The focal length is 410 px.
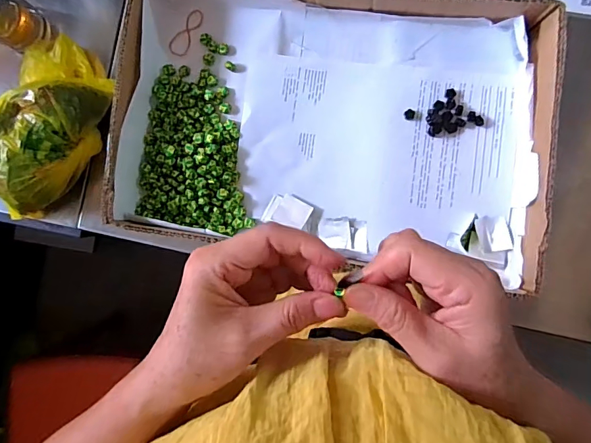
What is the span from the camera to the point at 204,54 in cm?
45.8

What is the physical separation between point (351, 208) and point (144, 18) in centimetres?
30.3

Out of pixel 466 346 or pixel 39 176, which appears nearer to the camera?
pixel 466 346

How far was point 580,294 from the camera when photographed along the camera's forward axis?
1.528ft

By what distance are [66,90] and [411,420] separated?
1.406ft

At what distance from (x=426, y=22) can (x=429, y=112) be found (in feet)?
0.333

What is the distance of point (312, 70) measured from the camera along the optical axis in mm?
453

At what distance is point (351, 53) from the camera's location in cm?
45.0

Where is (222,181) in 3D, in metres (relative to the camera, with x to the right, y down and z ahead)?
(-0.081, -0.045, 0.450)

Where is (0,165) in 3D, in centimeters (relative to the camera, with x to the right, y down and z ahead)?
(-30.6, -5.9, 41.6)

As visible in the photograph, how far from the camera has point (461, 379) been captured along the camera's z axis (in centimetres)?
21.6

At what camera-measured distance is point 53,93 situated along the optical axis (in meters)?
0.411

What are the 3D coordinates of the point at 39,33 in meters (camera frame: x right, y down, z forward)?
(-0.318, -0.233, 0.482)

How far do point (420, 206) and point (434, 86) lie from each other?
0.130 meters

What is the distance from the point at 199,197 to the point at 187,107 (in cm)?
10.3

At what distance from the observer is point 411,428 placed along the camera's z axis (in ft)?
0.644

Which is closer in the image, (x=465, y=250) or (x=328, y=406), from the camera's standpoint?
(x=328, y=406)

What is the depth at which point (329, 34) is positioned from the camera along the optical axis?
17.78 inches

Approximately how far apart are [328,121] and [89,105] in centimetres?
27.0

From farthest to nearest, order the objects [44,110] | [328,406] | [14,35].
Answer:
1. [14,35]
2. [44,110]
3. [328,406]

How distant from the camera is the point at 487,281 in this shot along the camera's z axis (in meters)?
0.212

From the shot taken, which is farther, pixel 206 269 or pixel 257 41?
pixel 257 41

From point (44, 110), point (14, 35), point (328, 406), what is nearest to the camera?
point (328, 406)
